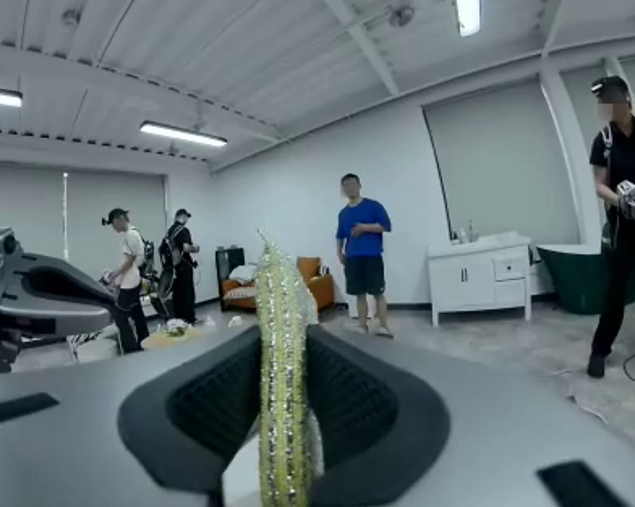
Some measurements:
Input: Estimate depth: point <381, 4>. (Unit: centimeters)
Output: Its depth is about 134.8 cm.
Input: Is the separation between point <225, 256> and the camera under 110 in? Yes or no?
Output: No.
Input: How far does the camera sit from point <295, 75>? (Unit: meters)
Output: It's about 2.195 m away.
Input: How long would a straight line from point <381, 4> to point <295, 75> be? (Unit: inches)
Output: Straight line: 45.6 in.
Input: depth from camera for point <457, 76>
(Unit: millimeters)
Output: Around 2391 mm.
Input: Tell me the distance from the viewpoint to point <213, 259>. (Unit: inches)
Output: Maybe 182.4 in.
